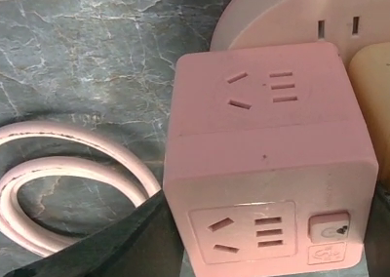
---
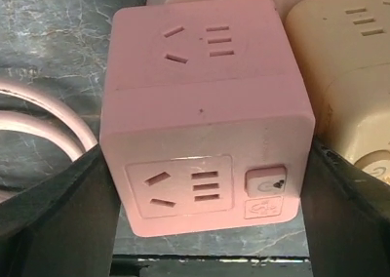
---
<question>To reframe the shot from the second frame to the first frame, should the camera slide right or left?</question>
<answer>Left</answer>
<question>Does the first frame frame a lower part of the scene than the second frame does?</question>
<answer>No</answer>
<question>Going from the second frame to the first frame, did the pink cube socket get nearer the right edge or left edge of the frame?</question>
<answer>Right edge</answer>
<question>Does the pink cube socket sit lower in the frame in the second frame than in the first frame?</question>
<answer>No</answer>
